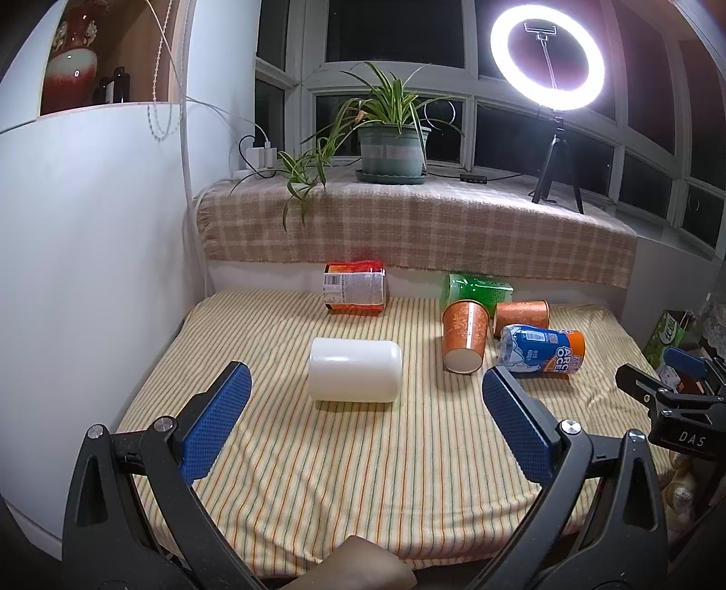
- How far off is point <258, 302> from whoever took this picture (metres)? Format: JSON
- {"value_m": 0.485}
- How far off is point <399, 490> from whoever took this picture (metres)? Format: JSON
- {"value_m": 0.206}
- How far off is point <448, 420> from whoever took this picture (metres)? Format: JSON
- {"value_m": 0.272}
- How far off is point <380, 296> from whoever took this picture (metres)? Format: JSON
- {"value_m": 0.432}
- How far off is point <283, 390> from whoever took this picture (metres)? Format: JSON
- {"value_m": 0.316}
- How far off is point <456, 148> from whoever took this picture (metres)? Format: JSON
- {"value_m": 1.077}
